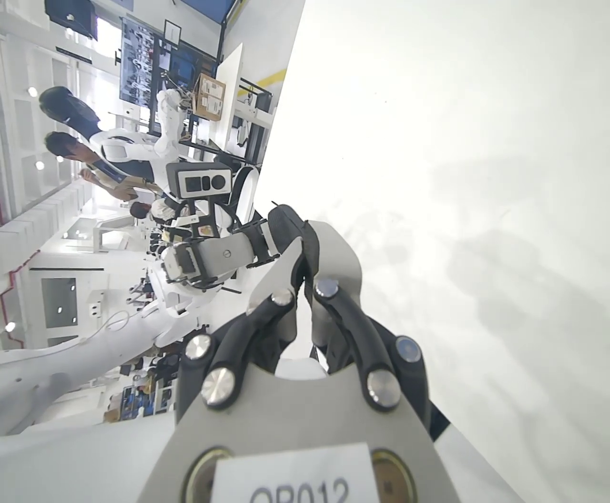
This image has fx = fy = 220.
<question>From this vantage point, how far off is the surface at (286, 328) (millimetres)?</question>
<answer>About 82 mm from the camera.</answer>
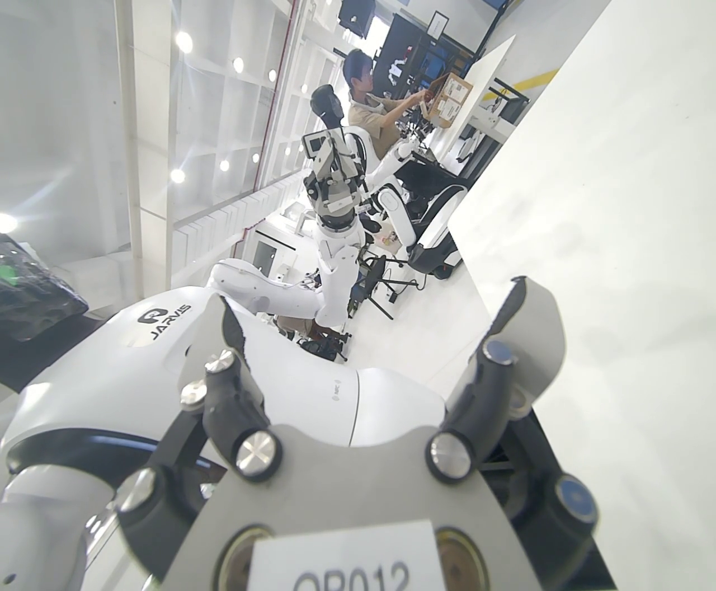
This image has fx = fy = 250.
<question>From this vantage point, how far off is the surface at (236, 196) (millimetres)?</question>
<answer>About 4566 mm from the camera.</answer>
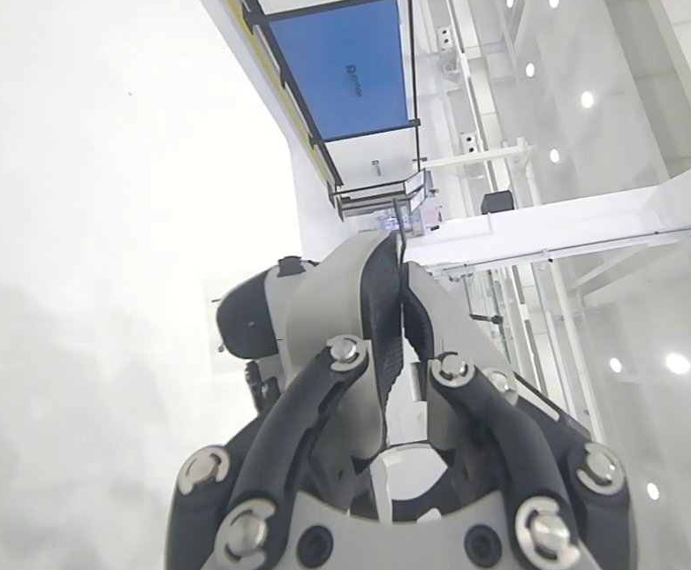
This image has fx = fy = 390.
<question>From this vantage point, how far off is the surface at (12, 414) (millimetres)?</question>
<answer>About 215 mm from the camera.</answer>
